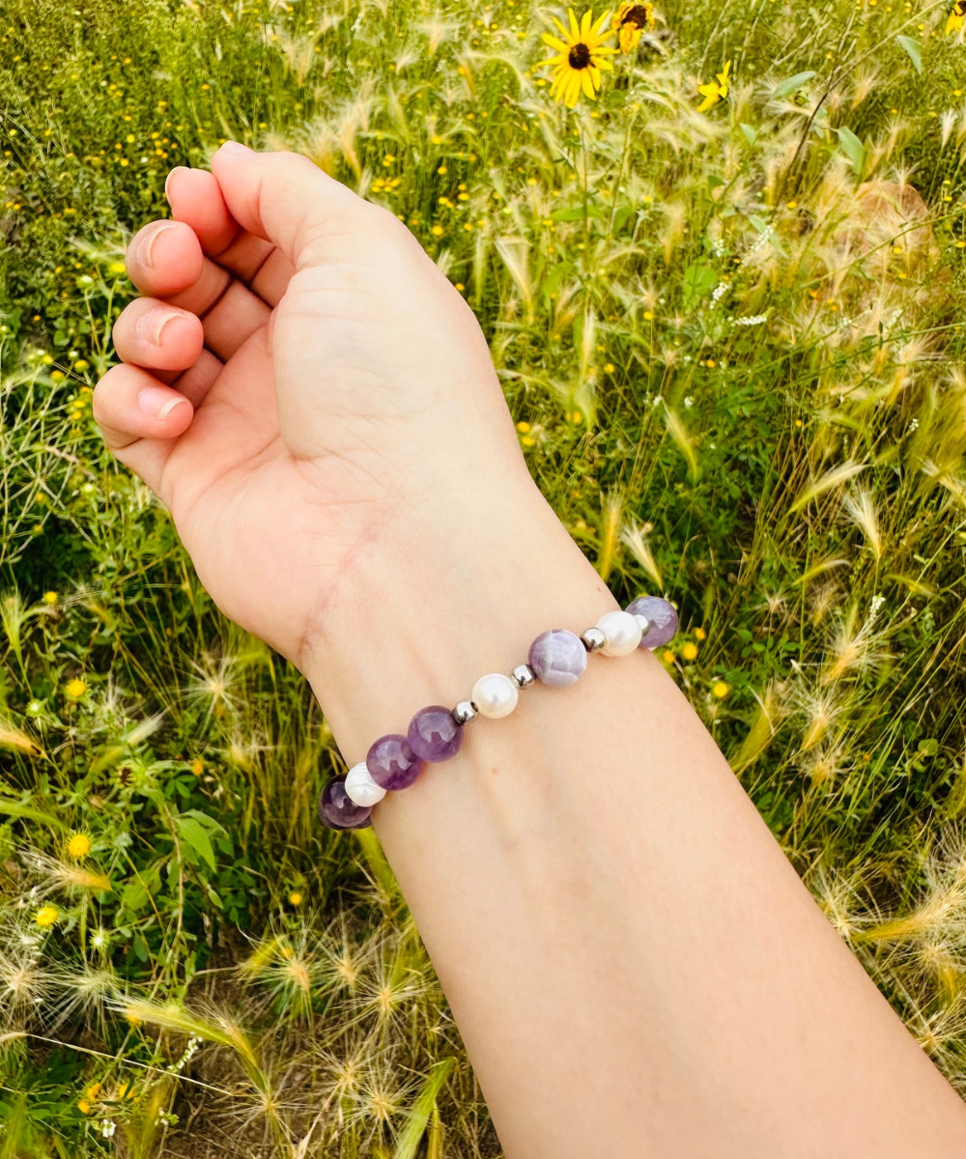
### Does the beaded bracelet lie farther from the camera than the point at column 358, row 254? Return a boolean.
False

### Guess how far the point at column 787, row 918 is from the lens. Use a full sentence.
The z-distance from the camera to the point at column 787, row 918 is 175 millimetres.

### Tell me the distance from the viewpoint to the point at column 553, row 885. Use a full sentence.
The point at column 553, row 885 sits 180 millimetres from the camera.

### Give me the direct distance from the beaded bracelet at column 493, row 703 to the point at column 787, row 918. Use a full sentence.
From the beaded bracelet at column 493, row 703 to the point at column 787, row 918 it is 57 millimetres.

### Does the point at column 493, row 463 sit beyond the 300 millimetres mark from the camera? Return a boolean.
False

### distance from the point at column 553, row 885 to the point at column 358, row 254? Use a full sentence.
distance from the point at column 553, row 885 to the point at column 358, row 254 is roughly 132 millimetres

